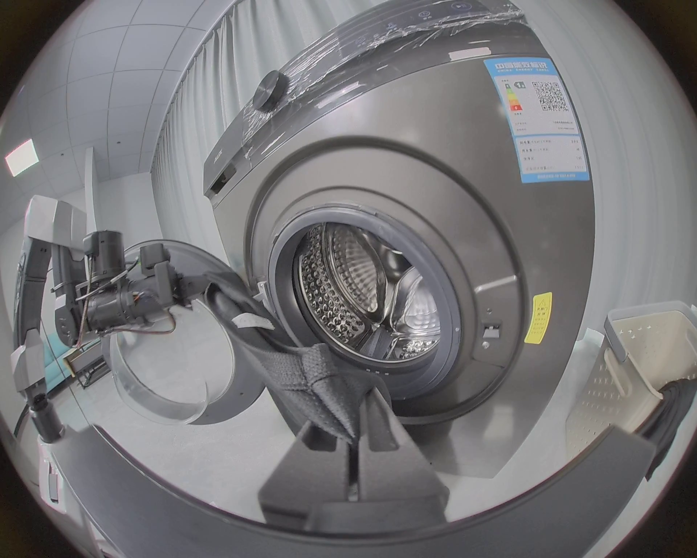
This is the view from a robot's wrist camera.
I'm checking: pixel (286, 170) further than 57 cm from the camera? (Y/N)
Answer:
N
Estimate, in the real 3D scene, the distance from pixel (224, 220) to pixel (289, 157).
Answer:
Looks like 24.7 cm.
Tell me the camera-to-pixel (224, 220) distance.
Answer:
Estimated at 35.6 cm.
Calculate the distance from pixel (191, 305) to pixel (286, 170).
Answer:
My estimate is 31.4 cm.
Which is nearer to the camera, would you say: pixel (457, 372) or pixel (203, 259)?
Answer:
That's pixel (457, 372).
